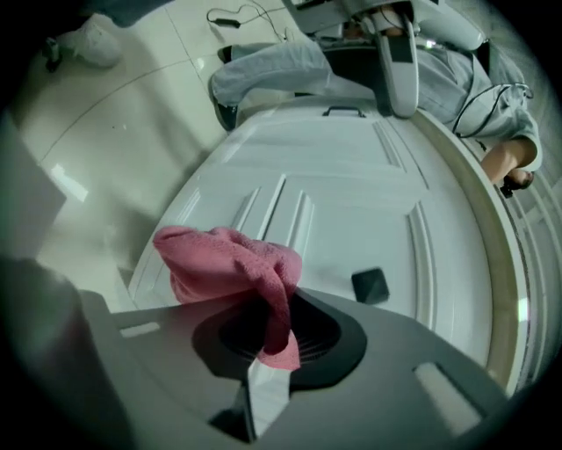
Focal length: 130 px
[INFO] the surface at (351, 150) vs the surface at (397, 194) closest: surface at (397, 194)
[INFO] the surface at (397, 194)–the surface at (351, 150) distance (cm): 12.7
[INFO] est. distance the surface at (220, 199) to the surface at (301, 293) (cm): 21.7
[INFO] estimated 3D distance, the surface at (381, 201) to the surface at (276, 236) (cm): 13.8
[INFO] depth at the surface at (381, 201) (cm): 14.1
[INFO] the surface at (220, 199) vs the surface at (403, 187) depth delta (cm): 9.3
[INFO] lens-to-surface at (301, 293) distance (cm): 8.9
